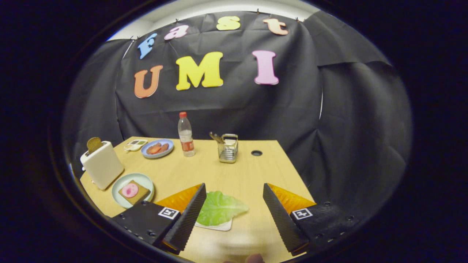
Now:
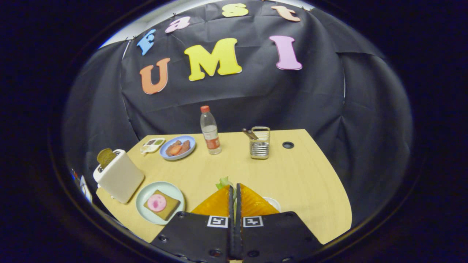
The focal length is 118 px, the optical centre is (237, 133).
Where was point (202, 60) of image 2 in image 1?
[189, 71]
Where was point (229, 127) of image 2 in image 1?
[205, 135]
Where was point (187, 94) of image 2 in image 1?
[173, 102]
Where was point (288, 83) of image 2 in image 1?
[264, 97]
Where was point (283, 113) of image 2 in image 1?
[258, 125]
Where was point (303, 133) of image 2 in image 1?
[274, 144]
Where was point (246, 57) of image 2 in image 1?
[229, 71]
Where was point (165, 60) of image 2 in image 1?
[158, 67]
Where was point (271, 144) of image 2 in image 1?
[240, 151]
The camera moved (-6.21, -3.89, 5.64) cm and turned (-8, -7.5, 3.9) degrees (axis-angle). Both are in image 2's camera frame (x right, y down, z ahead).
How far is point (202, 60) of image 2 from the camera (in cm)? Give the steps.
Same point in image 1: (189, 71)
Lens distortion: too large to triangulate
Estimated depth: about 60.4 cm
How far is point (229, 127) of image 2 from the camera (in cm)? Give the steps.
Same point in image 1: (205, 135)
Lens distortion: small
Without the rotation = (205, 135) rotated by (8, 7.5, -3.9) degrees = (221, 120)
Parallax in x = 221 - 229 = -8 px, too small to triangulate
Estimated depth: about 81.7 cm
